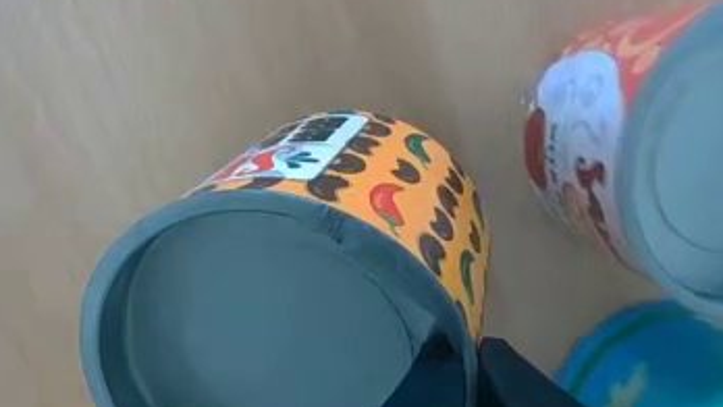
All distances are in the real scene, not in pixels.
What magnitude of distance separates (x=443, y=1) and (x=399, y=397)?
118 millimetres

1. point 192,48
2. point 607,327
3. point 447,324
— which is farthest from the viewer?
point 607,327

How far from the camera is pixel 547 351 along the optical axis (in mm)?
191

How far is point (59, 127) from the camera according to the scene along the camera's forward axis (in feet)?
0.549

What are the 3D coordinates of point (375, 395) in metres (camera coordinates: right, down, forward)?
(0.003, 0.035, 0.119)

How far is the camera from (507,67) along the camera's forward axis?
0.574ft

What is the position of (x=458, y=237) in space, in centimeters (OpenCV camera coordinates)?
(1.7, 0.6, 11.4)

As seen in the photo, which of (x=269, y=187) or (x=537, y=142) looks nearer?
(x=269, y=187)

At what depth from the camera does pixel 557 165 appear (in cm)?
15.4

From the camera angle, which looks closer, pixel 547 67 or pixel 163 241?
pixel 163 241

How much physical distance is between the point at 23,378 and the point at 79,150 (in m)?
0.211

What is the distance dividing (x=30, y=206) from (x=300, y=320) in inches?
9.59

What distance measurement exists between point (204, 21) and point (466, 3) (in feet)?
0.211

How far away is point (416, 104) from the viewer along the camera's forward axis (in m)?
0.174

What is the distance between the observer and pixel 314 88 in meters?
0.171

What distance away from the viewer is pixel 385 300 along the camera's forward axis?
11.3 centimetres

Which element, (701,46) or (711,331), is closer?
(701,46)

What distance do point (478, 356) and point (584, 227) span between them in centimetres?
6.6

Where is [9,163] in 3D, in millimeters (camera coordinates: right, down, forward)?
(-157, -18, 311)

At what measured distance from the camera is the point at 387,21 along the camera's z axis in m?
0.170

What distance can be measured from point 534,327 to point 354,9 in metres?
0.100

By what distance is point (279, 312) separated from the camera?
4.60 inches

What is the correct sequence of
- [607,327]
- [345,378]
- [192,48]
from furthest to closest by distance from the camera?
[607,327]
[192,48]
[345,378]
